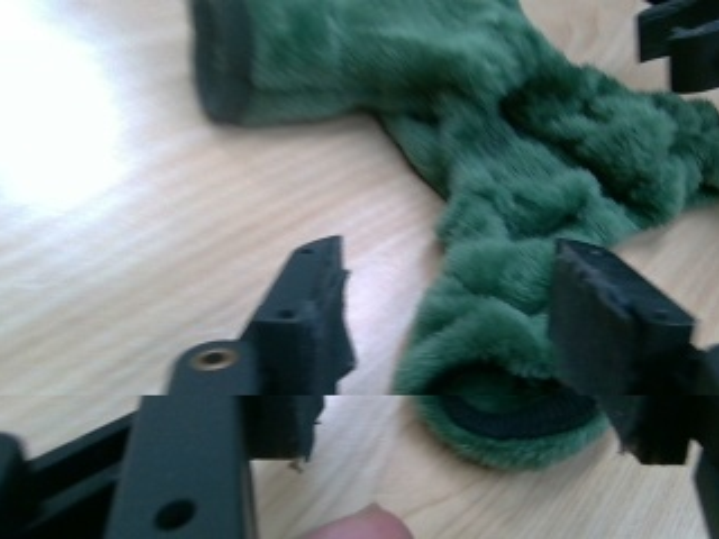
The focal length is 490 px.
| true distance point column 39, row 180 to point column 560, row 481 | 17.3 cm. |
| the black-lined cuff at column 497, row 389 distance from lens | 11.6 cm. |
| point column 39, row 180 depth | 15.4 cm. |
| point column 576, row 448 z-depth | 11.9 cm. |
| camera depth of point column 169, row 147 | 17.6 cm. |
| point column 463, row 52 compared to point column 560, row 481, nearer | Point column 560, row 481. |
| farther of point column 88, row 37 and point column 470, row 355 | Point column 88, row 37. |
